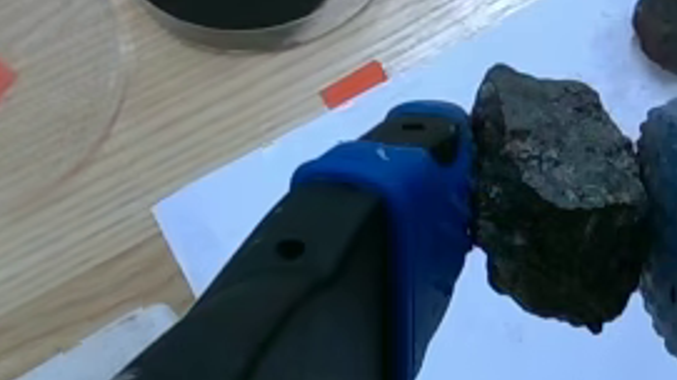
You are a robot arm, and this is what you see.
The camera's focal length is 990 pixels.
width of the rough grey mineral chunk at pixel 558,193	2.5 cm
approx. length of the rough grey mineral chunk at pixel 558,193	3.7 cm
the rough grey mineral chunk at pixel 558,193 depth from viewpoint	13.7 cm
